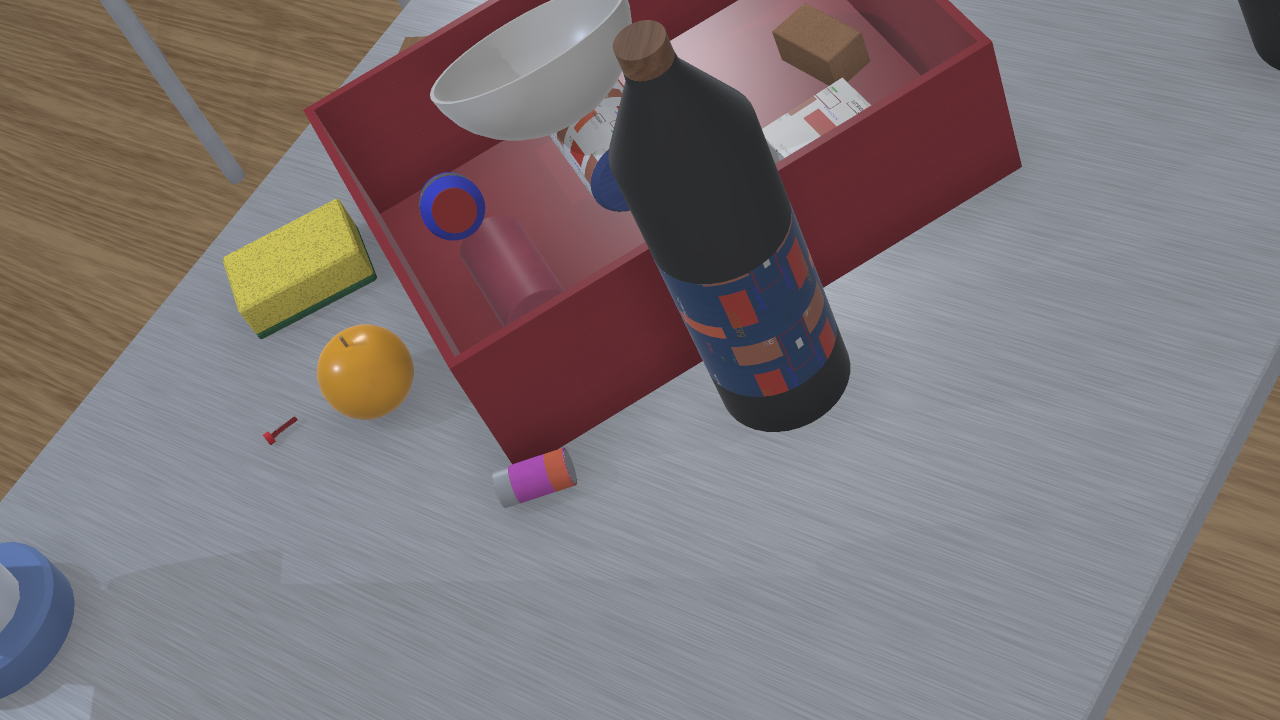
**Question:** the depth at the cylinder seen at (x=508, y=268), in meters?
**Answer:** 1.32

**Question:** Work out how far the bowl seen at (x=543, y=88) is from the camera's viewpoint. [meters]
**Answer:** 1.27

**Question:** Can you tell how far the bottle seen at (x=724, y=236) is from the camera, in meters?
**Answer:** 1.08

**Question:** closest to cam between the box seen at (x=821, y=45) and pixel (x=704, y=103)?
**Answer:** pixel (x=704, y=103)

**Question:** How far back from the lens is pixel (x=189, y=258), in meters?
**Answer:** 2.98

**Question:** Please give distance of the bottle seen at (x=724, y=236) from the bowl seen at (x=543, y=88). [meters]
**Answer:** 0.24

